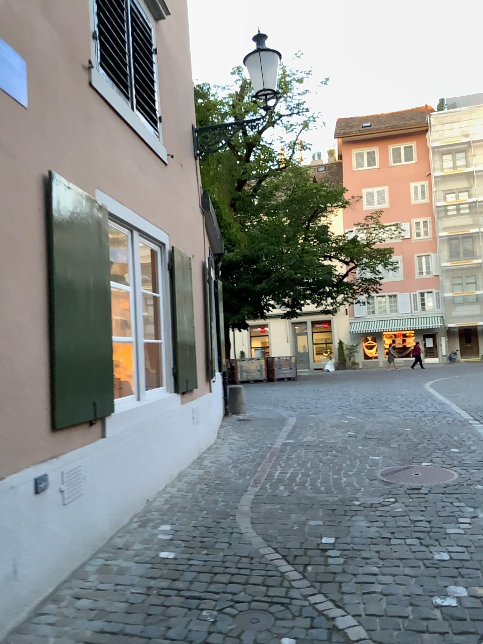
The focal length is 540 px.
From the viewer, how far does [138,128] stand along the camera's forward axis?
4812 mm

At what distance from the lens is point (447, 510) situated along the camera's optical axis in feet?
12.6

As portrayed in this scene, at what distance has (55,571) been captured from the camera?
9.43 ft

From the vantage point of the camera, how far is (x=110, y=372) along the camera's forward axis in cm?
389

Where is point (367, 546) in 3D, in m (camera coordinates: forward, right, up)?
(3.31, 0.78, -1.42)

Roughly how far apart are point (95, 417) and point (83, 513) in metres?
0.59

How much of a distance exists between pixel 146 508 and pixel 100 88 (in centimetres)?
322

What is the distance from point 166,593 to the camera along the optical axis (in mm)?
2803

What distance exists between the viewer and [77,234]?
132 inches

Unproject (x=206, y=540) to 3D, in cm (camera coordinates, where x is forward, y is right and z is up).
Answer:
(349, -22, -147)

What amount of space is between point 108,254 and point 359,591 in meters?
2.69

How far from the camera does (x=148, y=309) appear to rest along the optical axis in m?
4.87

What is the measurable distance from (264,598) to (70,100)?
318 centimetres

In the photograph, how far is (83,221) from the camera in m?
3.45

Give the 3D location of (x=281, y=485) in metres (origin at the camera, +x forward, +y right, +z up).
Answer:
(4.68, 0.36, -1.49)

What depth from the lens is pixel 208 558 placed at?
10.5 feet

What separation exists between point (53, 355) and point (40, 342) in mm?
151

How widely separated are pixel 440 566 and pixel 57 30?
3.93m
